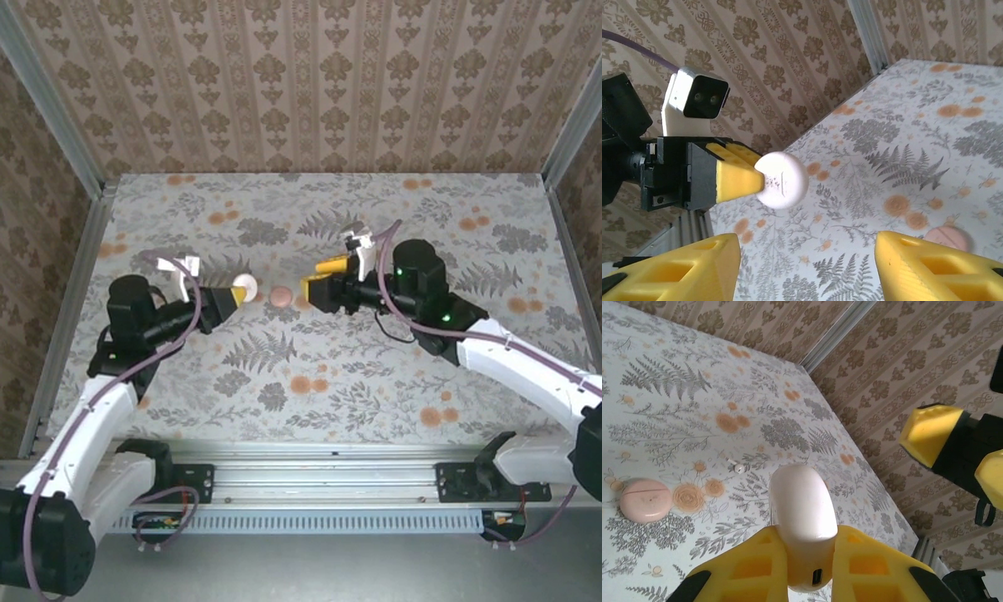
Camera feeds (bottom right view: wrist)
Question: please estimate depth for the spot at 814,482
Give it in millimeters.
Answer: 89 mm

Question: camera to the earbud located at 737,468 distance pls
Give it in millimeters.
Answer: 392 mm

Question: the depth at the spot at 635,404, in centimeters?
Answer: 34.1 cm

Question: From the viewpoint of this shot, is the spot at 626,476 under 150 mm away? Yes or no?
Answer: no

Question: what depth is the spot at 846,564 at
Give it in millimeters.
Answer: 65 mm

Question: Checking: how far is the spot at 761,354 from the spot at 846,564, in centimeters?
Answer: 75.1 cm

